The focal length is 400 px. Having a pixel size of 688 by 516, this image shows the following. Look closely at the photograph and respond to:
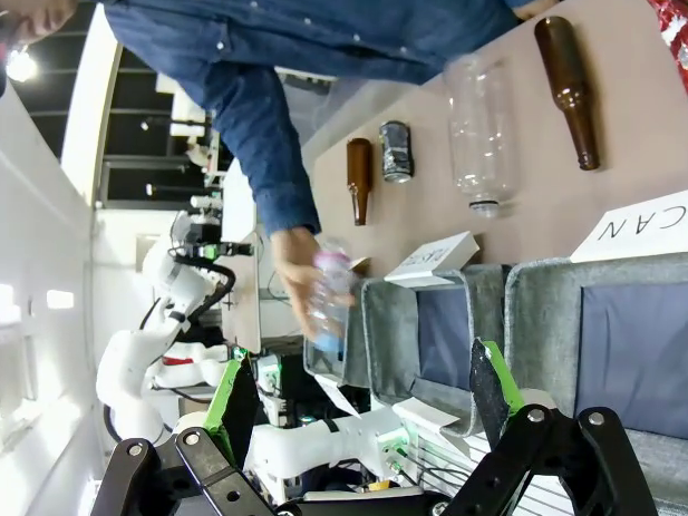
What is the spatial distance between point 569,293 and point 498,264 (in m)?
0.11

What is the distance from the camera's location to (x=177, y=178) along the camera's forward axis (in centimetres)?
434.2

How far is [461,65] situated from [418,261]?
0.33 m

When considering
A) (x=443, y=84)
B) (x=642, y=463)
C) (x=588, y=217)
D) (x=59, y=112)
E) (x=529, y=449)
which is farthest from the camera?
(x=59, y=112)

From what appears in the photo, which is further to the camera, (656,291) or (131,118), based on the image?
(131,118)

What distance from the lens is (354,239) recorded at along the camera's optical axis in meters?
0.97

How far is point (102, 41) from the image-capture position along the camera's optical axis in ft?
12.12

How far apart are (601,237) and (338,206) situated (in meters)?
0.79

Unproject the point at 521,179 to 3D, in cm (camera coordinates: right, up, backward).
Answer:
(24.1, 10.7, -50.9)

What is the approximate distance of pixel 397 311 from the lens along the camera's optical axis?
707 millimetres

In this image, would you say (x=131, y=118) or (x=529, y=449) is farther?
(x=131, y=118)

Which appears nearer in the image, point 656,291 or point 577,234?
point 656,291

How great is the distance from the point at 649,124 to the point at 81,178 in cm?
469.7

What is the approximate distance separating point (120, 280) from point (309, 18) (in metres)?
4.35

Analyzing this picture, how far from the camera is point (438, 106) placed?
0.68 m

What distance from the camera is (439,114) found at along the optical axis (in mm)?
677

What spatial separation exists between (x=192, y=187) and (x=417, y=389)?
431.2 cm

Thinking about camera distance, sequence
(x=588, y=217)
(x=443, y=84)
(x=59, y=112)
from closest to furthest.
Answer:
(x=588, y=217) < (x=443, y=84) < (x=59, y=112)

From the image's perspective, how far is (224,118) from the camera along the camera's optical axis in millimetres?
620

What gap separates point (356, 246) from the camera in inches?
37.30

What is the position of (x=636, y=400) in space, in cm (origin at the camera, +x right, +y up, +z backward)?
(30.6, -14.9, -32.8)

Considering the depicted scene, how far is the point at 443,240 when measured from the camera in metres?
0.60

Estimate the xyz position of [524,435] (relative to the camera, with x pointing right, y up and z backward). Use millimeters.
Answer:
(44, -43, -85)
